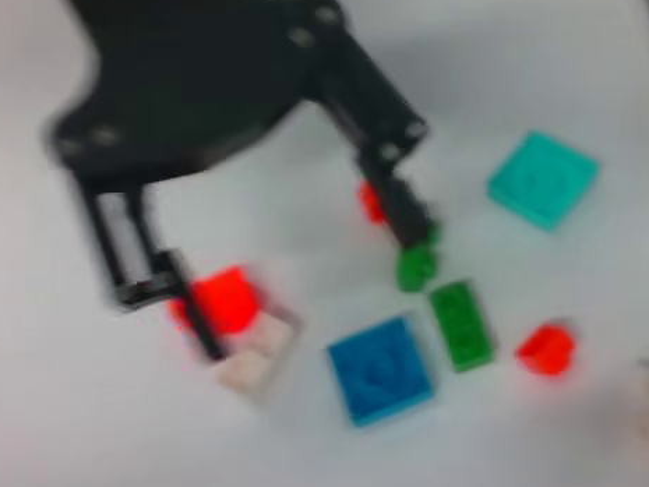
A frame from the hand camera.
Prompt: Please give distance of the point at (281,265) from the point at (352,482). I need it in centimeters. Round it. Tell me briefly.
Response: roughly 9 centimeters

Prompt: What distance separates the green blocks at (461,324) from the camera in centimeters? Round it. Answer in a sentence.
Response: The depth is 31 centimeters.

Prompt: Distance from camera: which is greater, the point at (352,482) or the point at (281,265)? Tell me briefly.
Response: Farther: the point at (281,265)

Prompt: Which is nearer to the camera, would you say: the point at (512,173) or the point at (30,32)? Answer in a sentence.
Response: The point at (512,173) is closer to the camera.

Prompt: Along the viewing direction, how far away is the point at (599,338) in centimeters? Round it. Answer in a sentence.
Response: The point at (599,338) sits about 30 centimeters away.

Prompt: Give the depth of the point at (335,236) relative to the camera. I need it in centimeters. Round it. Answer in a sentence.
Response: It's 35 centimeters away.

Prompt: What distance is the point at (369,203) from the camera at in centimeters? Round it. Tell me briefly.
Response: Around 34 centimeters.

